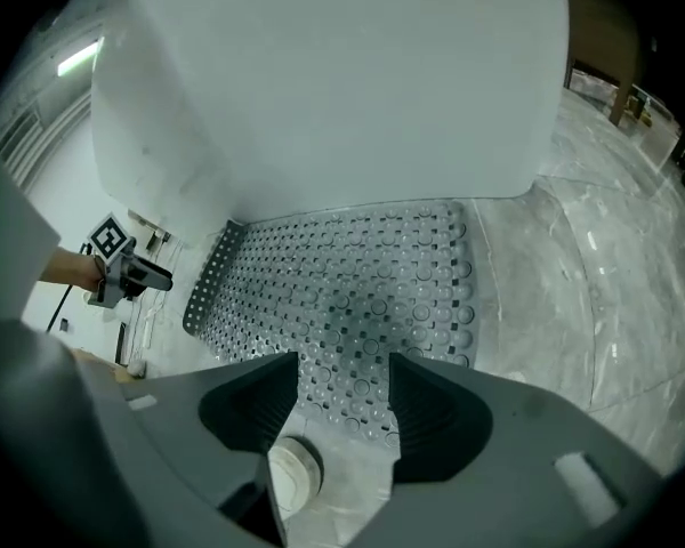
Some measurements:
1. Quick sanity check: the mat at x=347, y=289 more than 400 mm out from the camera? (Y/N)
N
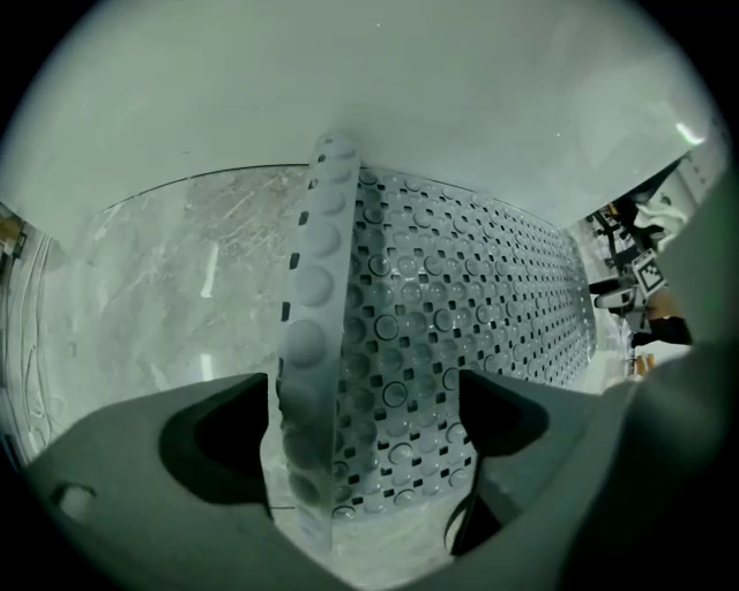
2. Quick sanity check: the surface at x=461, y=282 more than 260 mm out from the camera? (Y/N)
N
